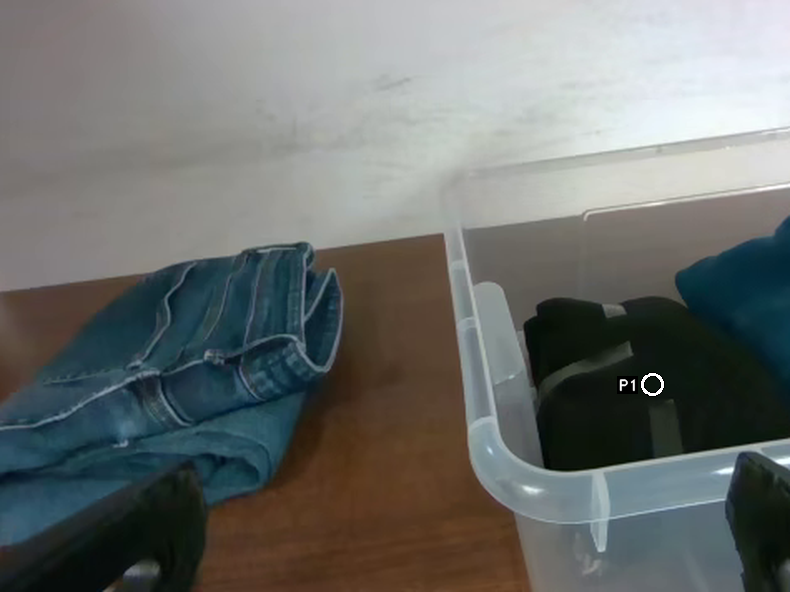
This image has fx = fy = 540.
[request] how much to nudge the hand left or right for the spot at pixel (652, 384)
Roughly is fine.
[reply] Probably 4 in to the right.
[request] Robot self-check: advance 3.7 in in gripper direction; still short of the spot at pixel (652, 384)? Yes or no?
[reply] yes
